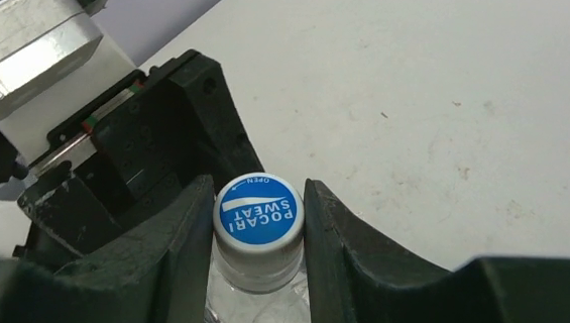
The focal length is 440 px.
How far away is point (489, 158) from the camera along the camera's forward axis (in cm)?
53.1

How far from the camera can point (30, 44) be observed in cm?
12.6

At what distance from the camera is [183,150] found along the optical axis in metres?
0.212

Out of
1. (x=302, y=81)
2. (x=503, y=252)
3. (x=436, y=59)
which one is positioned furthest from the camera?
(x=302, y=81)

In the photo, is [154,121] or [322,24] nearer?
[154,121]

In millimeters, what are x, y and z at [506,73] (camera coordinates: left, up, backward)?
(-288, 115, -573)

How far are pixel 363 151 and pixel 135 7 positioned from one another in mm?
447

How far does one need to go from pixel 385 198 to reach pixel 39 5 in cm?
47.0

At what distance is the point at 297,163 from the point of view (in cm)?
59.7

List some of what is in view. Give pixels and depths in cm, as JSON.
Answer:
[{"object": "blue-and-white bottle cap", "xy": [257, 215], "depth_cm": 13.5}]

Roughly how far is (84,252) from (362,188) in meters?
0.426

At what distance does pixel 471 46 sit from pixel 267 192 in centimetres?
56.0

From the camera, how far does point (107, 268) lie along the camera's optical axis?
2.86 inches

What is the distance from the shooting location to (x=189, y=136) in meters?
0.210

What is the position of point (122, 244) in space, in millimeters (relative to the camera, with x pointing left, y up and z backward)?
(33, -17, -89)

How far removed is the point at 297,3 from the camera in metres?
0.727

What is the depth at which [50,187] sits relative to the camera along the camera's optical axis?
156 mm

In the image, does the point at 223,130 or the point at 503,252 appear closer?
the point at 223,130
